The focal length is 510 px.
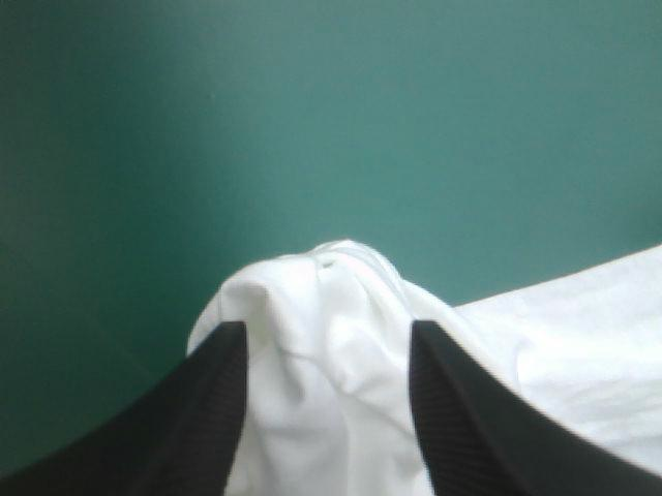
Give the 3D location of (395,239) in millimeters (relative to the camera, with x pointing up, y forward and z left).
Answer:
(-8, 229, -31)

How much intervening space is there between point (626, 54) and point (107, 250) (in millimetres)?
264

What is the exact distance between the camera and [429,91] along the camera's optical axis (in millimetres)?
248

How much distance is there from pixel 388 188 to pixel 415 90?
5.2 centimetres

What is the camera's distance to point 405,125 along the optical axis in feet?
0.796

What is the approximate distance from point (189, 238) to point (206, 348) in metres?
0.133

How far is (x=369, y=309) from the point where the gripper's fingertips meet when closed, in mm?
81

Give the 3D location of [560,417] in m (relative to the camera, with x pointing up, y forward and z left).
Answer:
(-0.080, 0.210, -0.095)

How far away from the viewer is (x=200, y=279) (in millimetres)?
223

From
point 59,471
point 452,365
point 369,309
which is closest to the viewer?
point 59,471

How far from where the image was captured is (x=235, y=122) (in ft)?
0.791

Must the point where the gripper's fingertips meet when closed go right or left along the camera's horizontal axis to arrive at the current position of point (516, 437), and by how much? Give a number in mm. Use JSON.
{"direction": "right", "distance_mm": 25}

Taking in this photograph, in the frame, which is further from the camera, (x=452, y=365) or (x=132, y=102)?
(x=132, y=102)

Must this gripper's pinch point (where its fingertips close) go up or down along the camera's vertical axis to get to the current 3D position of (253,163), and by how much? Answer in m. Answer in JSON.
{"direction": "up", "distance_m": 0.059}

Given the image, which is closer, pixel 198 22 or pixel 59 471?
pixel 59 471

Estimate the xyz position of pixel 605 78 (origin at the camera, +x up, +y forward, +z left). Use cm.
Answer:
(7.1, 25.2, -13.6)

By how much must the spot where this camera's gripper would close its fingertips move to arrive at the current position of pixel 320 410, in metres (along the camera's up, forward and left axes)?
(-0.035, 0.061, 0.004)

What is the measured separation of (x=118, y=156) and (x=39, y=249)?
5.2 centimetres

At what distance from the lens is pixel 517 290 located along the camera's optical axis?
22.4 centimetres

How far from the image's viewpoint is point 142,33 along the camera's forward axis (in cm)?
25.1

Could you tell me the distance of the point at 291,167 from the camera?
0.774 feet

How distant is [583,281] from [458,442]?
170 mm

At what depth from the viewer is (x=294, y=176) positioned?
0.771ft

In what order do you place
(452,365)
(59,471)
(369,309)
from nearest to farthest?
1. (59,471)
2. (452,365)
3. (369,309)

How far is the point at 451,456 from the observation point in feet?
0.286

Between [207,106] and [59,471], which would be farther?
[207,106]

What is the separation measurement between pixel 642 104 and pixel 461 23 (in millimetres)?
95
